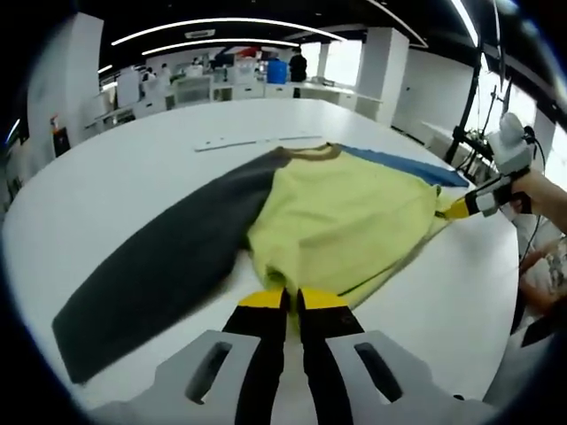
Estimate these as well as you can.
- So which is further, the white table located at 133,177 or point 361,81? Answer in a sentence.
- Point 361,81 is further away.
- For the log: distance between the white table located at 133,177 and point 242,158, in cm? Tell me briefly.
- Around 21.0 cm, point to point.
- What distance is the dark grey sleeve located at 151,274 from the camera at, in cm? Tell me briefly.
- Estimated at 12.9 cm.
